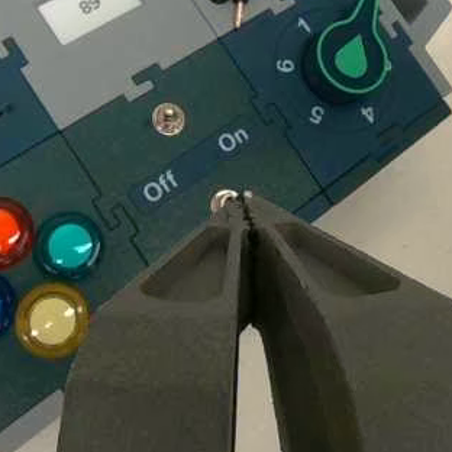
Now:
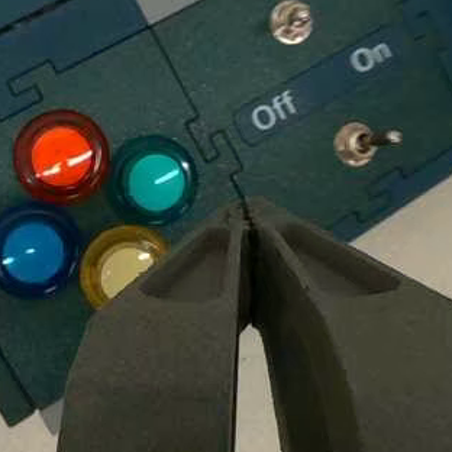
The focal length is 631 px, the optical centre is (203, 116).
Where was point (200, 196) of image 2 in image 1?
[107, 255]
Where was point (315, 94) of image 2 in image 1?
[191, 171]
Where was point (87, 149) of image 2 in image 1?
[16, 226]
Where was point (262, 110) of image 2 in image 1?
[152, 186]
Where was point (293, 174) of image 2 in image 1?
[180, 233]
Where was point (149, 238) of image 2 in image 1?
[69, 292]
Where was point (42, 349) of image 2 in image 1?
out of view
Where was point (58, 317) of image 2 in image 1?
out of view
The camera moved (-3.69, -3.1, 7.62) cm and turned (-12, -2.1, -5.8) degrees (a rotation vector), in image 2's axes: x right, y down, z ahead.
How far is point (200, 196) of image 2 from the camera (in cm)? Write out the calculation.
Match in image 1: (107, 255)
Lens distortion: small
With the camera's turn undone = (107, 255) rotated by (12, 2.1, 5.8) degrees = (126, 112)
Disparity in y = 112 - 196 = -84 px
Pixels from centre = 112 - 116 = -4 px
Depth = (focal length * move down - pixels from centre * move ahead) / disparity = (631 * (-3.1) - (-4) * 7.62) / (-84) = (-1956.1 - (-30.48)) / (-84) = -1925.62 / (-84) = 22.9 cm
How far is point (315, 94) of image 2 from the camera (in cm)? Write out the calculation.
Match in image 1: (191, 171)
Lens distortion: small
With the camera's turn undone = (191, 171) rotated by (12, 2.1, 5.8) degrees = (215, 38)
Disparity in x = 215 - 315 = -100 px
Pixels from centre = 215 - 203 = 12 px
Depth = (focal length * move right - pixels from centre * move ahead) / disparity = (631 * (-3.69) - 12 * 7.62) / (-100) = (-2328.39 - 91.44) / (-100) = -2419.83 / (-100) = 24.2 cm
